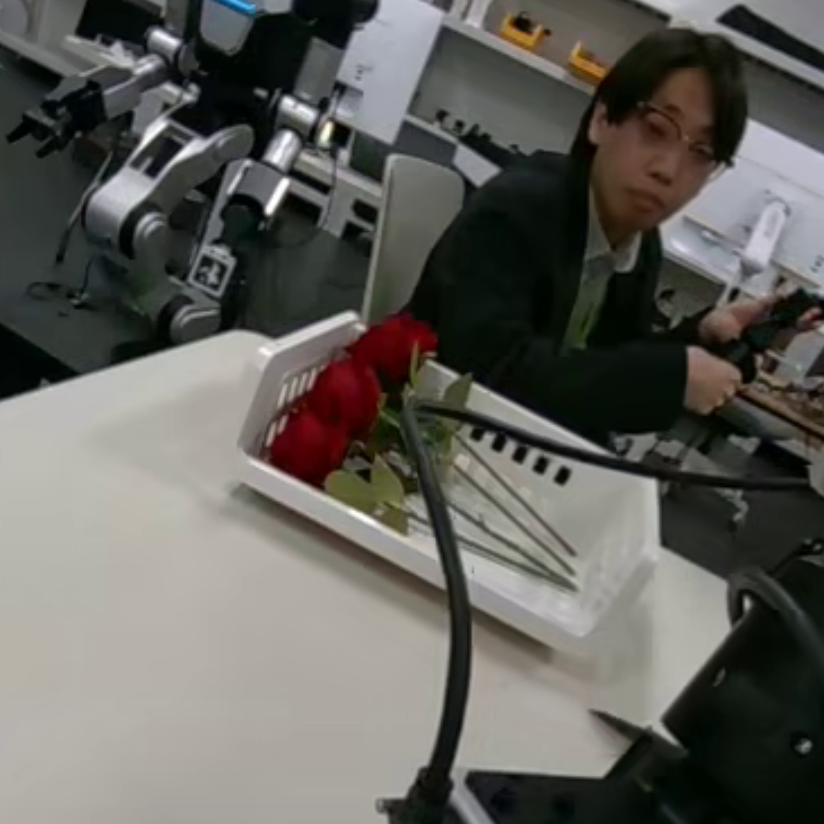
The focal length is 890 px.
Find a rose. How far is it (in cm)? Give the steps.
Position in the image: (310, 450)
Edges: (282, 431), (337, 466)
Size in the image = √((337 - 282)² + (466 - 431)²) = 65 px
Physical size ≈ 5.7 cm
Distance = focal length × physical size / size in the image = 890 × 5.7 / 65 = 78.0 cm
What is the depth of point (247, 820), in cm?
46.7
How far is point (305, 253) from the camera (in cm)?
497.8
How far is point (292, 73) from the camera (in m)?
2.08
